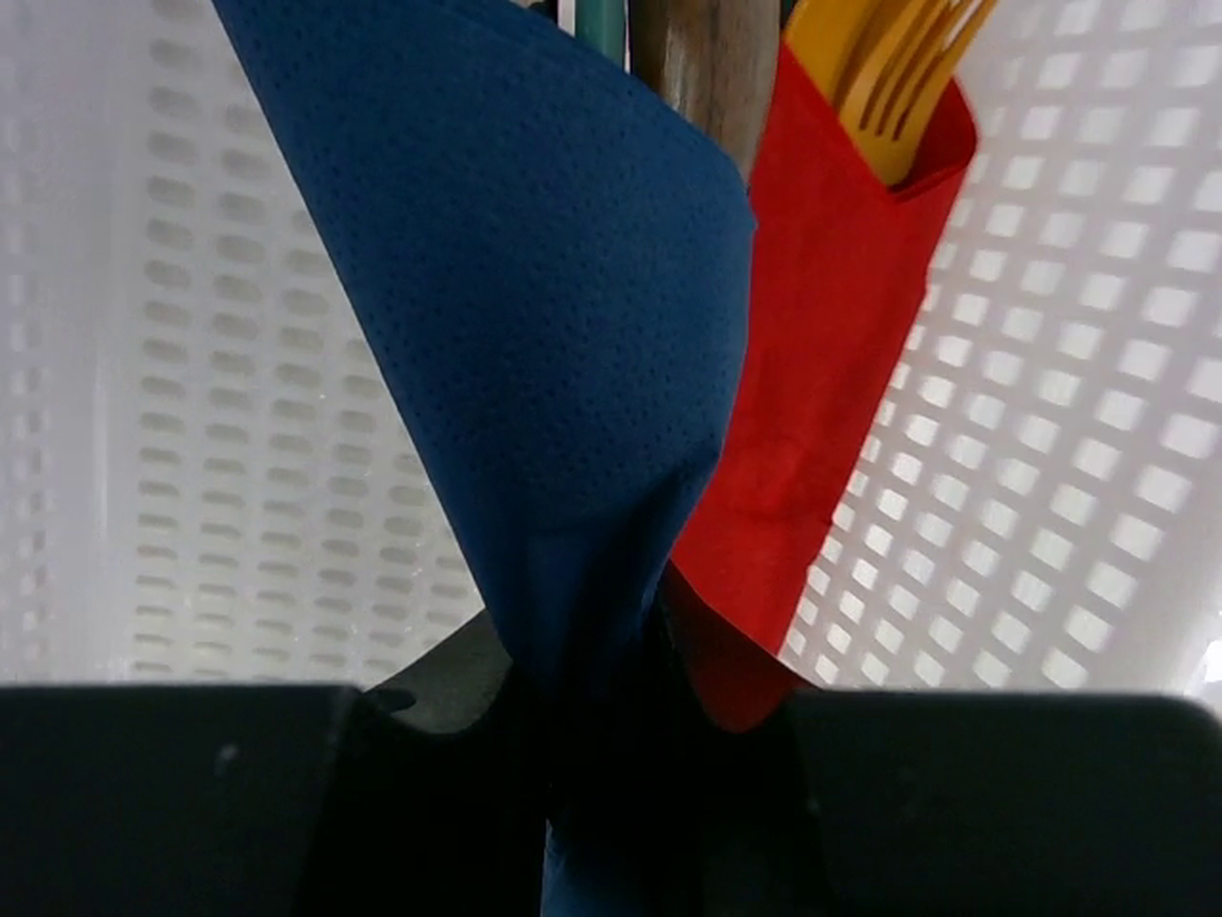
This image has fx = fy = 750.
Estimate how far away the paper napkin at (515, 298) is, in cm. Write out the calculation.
Physical size ≈ 4.4 cm
Endpoints: (377, 361), (745, 194)
Apparent size = √((745 − 377)² + (361 − 194)²) = 404 px
Distance = focal length × physical size / apparent size = 750 × 4.4 / 404 = 8.2 cm
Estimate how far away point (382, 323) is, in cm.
7.5
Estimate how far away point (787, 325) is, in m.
0.178
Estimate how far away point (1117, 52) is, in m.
0.149
